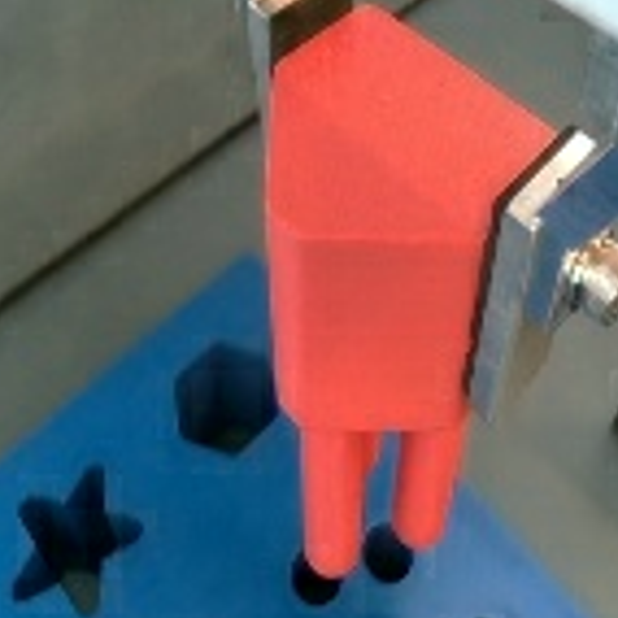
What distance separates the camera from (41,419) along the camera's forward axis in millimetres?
327

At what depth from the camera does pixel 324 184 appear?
0.412 feet

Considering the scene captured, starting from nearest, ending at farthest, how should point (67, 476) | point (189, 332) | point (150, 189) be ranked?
point (67, 476) → point (189, 332) → point (150, 189)

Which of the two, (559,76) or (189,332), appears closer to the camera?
(189,332)

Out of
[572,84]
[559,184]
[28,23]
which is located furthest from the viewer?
[572,84]

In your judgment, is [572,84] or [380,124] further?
[572,84]

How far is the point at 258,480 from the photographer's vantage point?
254 mm

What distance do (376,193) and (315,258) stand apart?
1.4cm

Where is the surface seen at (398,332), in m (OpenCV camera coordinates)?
(0.017, 0.003, 0.128)

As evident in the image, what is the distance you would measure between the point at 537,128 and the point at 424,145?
0.023 m

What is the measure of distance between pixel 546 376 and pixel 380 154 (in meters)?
0.239

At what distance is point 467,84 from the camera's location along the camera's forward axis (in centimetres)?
14.1

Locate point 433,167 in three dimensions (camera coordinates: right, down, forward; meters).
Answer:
(0.023, -0.019, 0.127)

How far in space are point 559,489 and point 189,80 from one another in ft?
0.883

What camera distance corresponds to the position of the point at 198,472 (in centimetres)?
25.6

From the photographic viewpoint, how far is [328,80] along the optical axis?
0.468 feet

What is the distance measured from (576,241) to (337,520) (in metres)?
0.079

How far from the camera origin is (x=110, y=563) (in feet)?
0.781

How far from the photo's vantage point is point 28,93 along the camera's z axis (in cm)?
36.6

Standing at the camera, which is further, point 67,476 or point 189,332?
point 189,332

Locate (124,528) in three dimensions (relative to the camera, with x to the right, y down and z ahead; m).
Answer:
(-0.068, 0.061, 0.251)

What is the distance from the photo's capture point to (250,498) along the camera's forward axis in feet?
0.821

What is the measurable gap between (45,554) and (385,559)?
0.434 feet
